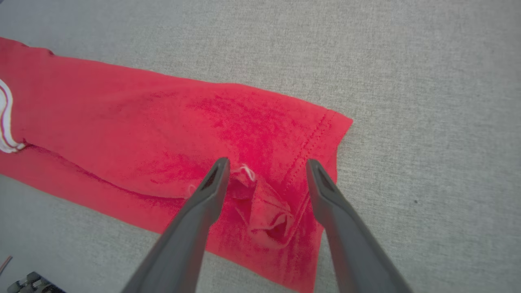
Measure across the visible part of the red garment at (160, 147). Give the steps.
True size: about 12.6 cm
Opposite edges: (141, 227), (177, 77)
Apparent size = sqrt((177 - 141)^2 + (227 - 77)^2) = 154 px
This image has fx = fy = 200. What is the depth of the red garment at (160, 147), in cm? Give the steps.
Depth = focal length * true size / apparent size = 200 * 12.6 / 154 = 16.4 cm
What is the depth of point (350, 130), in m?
0.139
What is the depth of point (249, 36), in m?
0.179
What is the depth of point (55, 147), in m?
0.182
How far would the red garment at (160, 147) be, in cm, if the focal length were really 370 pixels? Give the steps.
Depth = focal length * true size / apparent size = 370 * 12.6 / 154 = 30.3 cm
